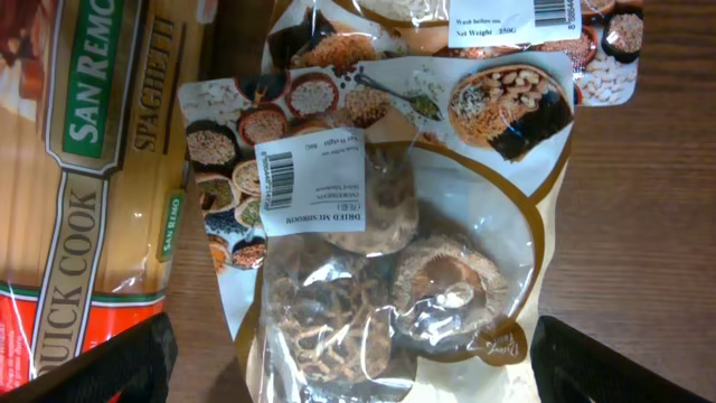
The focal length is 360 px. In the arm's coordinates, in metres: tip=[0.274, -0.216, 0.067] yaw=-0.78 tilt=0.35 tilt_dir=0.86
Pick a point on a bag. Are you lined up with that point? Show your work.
Bag: at (384, 161)
Where the gripper would land: (358, 280)
Error right in the picture ≈ 0.010 m
Error up in the picture ≈ 0.047 m
Picture right, in the arm's axes = (cos(yaw), sin(yaw)) = (cos(-0.78), sin(-0.78)) = (0.711, -0.703)
Picture up, in the arm's axes = (-sin(yaw), cos(yaw)) = (0.703, 0.711)
Move = error right * picture right + error up * picture up = 0.010 * (0.711, -0.703) + 0.047 * (0.703, 0.711) = (0.040, 0.026) m
Goal = tip + move = (0.274, -0.216) + (0.040, 0.026) = (0.314, -0.190) m
Distance to move = sqrt(0.040^2 + 0.026^2) = 0.048 m
Lined up (within 0.02 m)? 0.048 >= 0.02, so no
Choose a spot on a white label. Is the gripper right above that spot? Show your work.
White label: at (311, 163)
Where the gripper would land: (358, 280)
Error right in the picture ≈ -0.019 m
Error up in the picture ≈ 0.046 m
Picture right, in the arm's axes = (cos(yaw), sin(yaw)) = (cos(-0.78), sin(-0.78)) = (0.711, -0.703)
Picture up, in the arm's axes = (-sin(yaw), cos(yaw)) = (0.703, 0.711)
Move = error right * picture right + error up * picture up = -0.019 * (0.711, -0.703) + 0.046 * (0.703, 0.711) = (0.019, 0.046) m
Goal = tip + move = (0.274, -0.216) + (0.019, 0.046) = (0.293, -0.170) m
Distance to move = sqrt(0.019^2 + 0.046^2) = 0.050 m
Lined up (within 0.02 m)? 0.050 >= 0.02, so no
